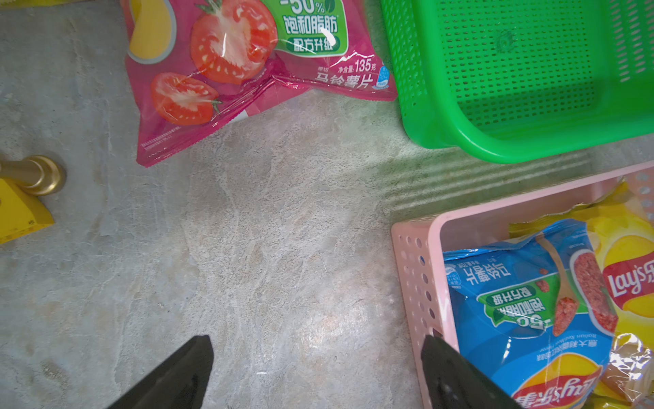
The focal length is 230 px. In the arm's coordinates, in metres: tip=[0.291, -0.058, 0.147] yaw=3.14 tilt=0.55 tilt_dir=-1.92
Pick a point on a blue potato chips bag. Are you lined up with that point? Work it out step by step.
Blue potato chips bag: pixel (536, 345)
Spot straight below the gripper: (291, 274)
Gap right in the picture ≈ 0.190 m
Gap up in the picture ≈ -0.045 m
Picture right, in the arm's axes = (cos(yaw), sin(yaw)) = (cos(3.14), sin(3.14)) = (-1.000, 0.002)
Picture up, in the arm's axes = (-sin(yaw), cos(yaw)) = (-0.002, -1.000)
Move = gap right × picture right + gap up × picture up = 0.190 × (-1.000, 0.002) + (-0.045) × (-0.002, -1.000) = (-0.190, 0.045) m
Goal = tip + move = (0.291, -0.058) + (-0.190, 0.045) = (0.101, -0.013) m
Distance to move = √((-0.190)² + 0.045²) = 0.195 m
Lined up (within 0.02 m)? 0.195 ≥ 0.02, so no
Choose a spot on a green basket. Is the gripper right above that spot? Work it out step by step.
Green basket: pixel (525, 80)
Spot straight below the gripper: (291, 274)
Gap right in the picture ≈ 0.292 m
Gap up in the picture ≈ 0.214 m
Picture right, in the arm's axes = (cos(yaw), sin(yaw)) = (cos(3.14), sin(3.14)) = (-1.000, 0.002)
Picture up, in the arm's axes = (-sin(yaw), cos(yaw)) = (-0.002, -1.000)
Move = gap right × picture right + gap up × picture up = 0.292 × (-1.000, 0.002) + 0.214 × (-0.002, -1.000) = (-0.292, -0.213) m
Goal = tip + move = (0.291, -0.058) + (-0.292, -0.213) = (-0.001, -0.271) m
Distance to move = √((-0.292)² + (-0.213)²) = 0.361 m
Lined up (within 0.02 m)? 0.361 ≥ 0.02, so no
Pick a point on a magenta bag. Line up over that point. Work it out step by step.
Magenta bag: pixel (219, 60)
Spot straight below the gripper: (291, 274)
Gap right in the picture ≈ -0.051 m
Gap up in the picture ≈ 0.141 m
Picture right, in the arm's axes = (cos(yaw), sin(yaw)) = (cos(3.14), sin(3.14)) = (-1.000, 0.002)
Picture up, in the arm's axes = (-sin(yaw), cos(yaw)) = (-0.002, -1.000)
Move = gap right × picture right + gap up × picture up = -0.051 × (-1.000, 0.002) + 0.141 × (-0.002, -1.000) = (0.051, -0.141) m
Goal = tip + move = (0.291, -0.058) + (0.051, -0.141) = (0.342, -0.199) m
Distance to move = √(0.051² + (-0.141)²) = 0.150 m
Lined up before moving (within 0.02 m)? 0.150 ≥ 0.02, so no
